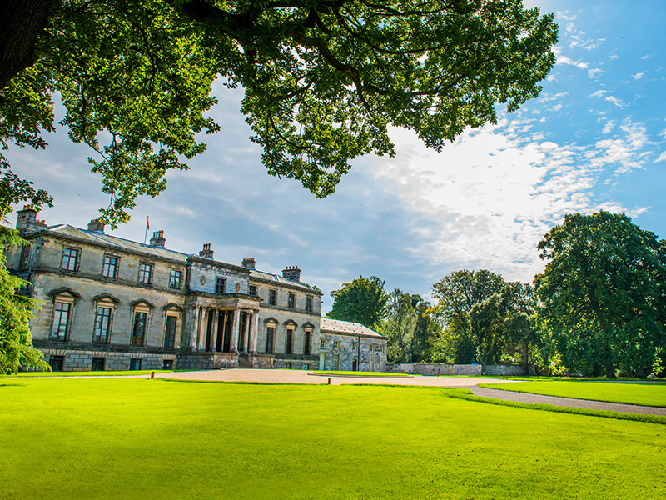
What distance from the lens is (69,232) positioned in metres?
37.7

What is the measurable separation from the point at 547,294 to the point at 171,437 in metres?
52.0

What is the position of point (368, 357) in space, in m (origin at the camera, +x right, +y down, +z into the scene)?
(5.17, 15.75, 65.94)

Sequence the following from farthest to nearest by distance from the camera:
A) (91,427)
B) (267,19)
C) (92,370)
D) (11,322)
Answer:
1. (92,370)
2. (11,322)
3. (267,19)
4. (91,427)

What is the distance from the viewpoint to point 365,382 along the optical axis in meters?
27.8

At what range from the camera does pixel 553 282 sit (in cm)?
5119

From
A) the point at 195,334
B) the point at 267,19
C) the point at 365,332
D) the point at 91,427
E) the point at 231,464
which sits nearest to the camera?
the point at 231,464

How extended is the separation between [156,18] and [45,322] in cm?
3225

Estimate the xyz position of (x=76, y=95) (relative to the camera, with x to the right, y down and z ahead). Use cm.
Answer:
(-734, -441, 1289)

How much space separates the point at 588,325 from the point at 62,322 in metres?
52.6

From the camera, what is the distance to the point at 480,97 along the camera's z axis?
1188cm

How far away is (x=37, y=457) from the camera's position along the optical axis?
5.71 metres

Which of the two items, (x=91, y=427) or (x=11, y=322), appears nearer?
(x=91, y=427)

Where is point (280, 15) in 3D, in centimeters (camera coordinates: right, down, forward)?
(-119, -538, 1035)

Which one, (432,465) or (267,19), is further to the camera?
(267,19)

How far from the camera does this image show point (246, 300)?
1844 inches

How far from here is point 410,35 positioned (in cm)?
1145

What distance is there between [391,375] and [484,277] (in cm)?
3864

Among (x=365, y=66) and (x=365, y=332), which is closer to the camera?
(x=365, y=66)

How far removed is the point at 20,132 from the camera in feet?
36.4

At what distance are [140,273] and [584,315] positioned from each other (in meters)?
47.2

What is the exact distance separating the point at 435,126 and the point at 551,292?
45468 millimetres

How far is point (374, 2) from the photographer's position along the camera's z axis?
34.9ft
